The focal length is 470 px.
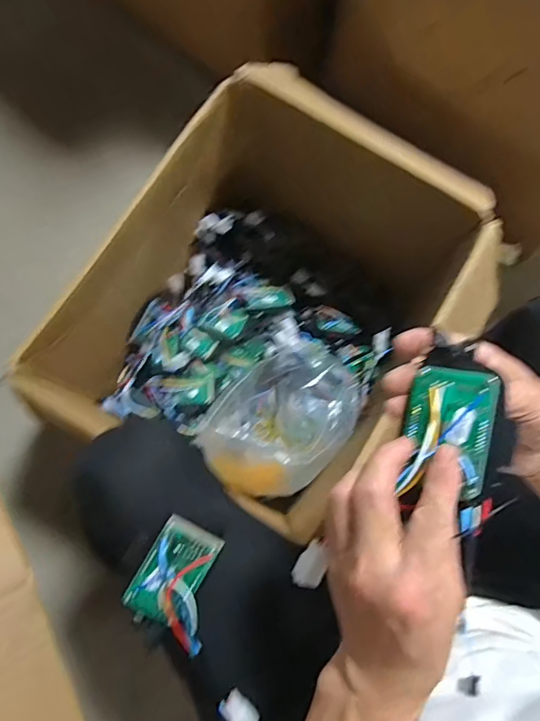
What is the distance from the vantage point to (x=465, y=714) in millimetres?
300

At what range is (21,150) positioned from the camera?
106.5cm

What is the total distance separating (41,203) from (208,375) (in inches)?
24.97

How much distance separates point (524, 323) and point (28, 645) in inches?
28.76

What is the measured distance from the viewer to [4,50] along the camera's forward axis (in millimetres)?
1041

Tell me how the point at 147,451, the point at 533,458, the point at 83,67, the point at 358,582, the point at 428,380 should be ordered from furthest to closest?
1. the point at 83,67
2. the point at 147,451
3. the point at 533,458
4. the point at 428,380
5. the point at 358,582

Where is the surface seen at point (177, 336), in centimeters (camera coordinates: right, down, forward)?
(-16.2, -4.3, 83.6)

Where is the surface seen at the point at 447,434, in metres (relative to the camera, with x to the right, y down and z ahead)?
(0.112, 0.047, 0.294)

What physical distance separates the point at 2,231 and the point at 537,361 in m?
1.076

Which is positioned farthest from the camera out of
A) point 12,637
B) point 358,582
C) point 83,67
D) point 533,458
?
point 83,67

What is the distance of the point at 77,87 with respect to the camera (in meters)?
1.075

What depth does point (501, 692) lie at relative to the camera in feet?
1.020

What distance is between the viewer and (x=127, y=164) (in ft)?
3.781

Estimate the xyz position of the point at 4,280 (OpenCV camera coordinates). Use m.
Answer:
(-0.594, -0.178, 1.069)

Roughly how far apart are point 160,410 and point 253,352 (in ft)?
0.616

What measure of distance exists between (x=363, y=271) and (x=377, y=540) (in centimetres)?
73.7

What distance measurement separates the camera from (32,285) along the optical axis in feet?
3.627

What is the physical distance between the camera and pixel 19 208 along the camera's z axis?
1074mm

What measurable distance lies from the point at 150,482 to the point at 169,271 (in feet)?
1.539

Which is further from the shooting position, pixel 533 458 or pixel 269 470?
pixel 269 470

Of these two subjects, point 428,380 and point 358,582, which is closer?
point 358,582

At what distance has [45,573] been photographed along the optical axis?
0.745 meters

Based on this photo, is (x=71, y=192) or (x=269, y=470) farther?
(x=71, y=192)
